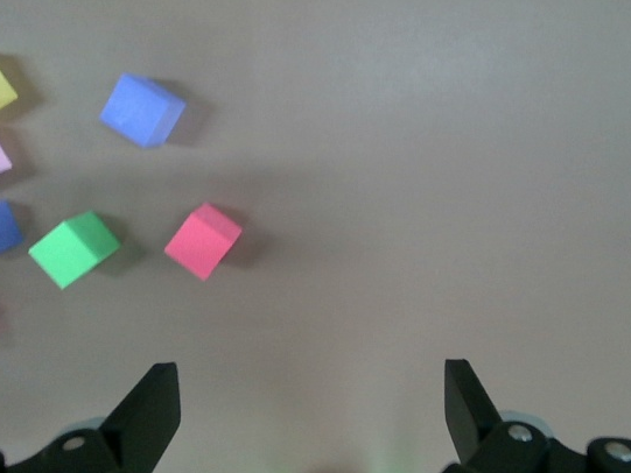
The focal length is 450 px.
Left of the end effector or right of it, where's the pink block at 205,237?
Going by the photo, left.
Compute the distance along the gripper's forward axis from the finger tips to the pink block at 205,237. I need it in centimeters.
I'd say 37.1 centimeters.
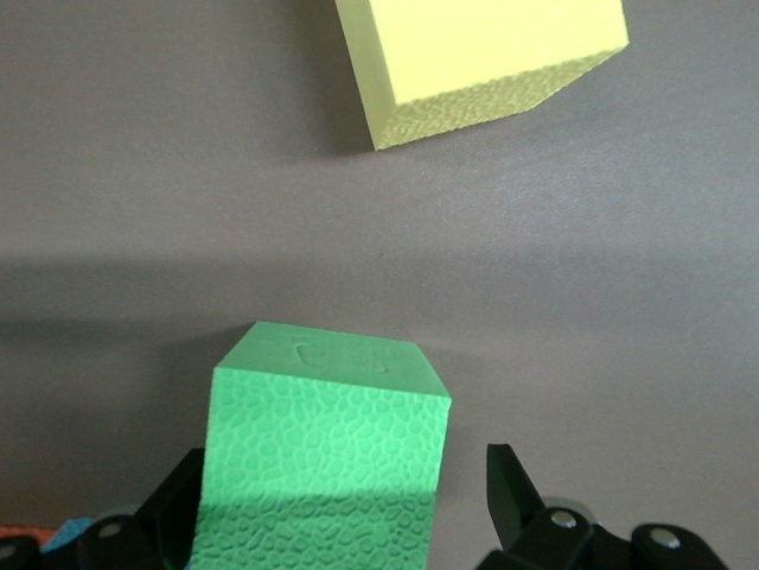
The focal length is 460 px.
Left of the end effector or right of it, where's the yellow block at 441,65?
Going by the photo, right.
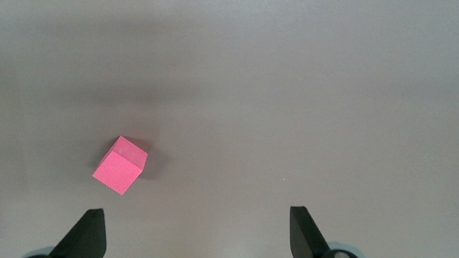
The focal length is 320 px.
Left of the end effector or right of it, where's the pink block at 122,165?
Going by the photo, left.
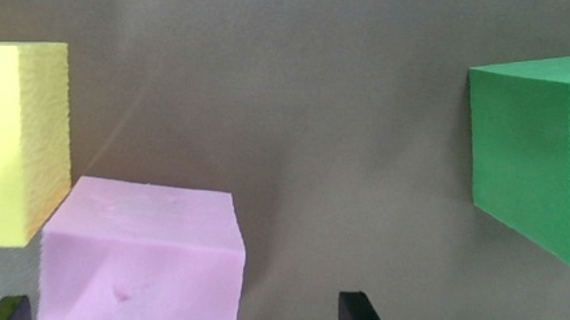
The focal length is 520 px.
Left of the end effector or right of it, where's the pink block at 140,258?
Going by the photo, left.
